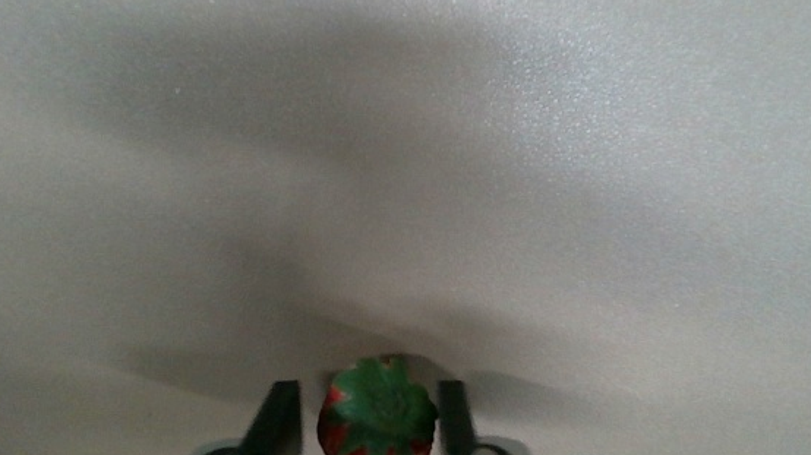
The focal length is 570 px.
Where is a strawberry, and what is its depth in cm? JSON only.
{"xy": [378, 416], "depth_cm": 14.9}
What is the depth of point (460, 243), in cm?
16.0
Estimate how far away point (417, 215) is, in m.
0.159
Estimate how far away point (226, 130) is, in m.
0.153
